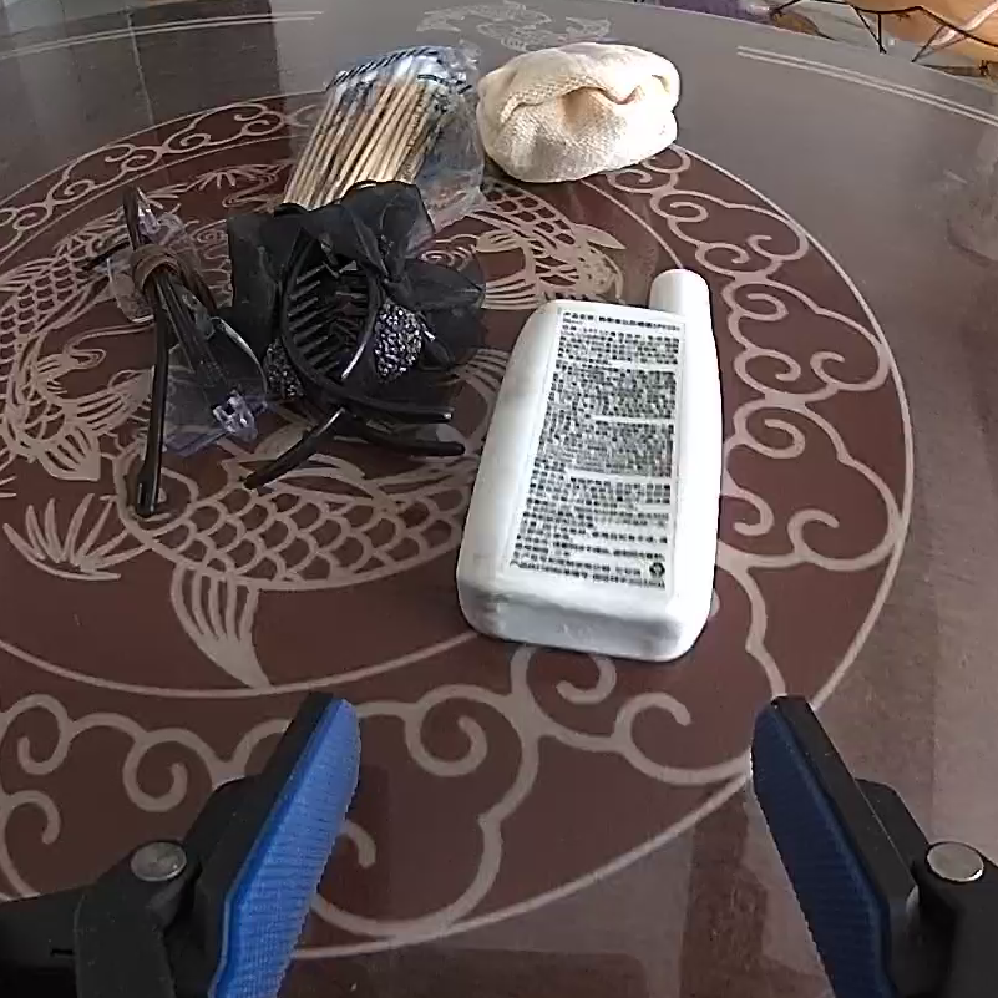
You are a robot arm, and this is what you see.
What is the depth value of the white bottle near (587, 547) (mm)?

142 mm

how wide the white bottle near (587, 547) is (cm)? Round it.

5 cm

